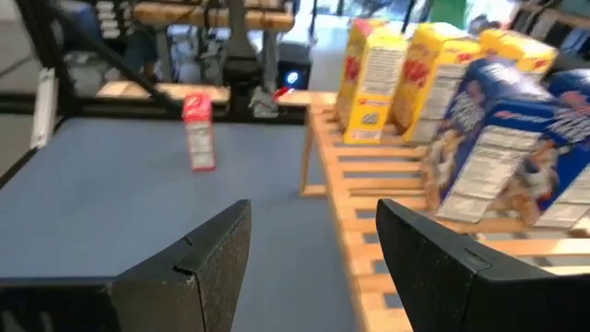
> Reading the photo left to right like a line of English text, do you come to the blue cereal box at pixel (x=499, y=115) before or after the photo's centre?
after
> Should a person facing the camera turn left to look at the small red cardboard cereal box at pixel (x=197, y=110)?
no
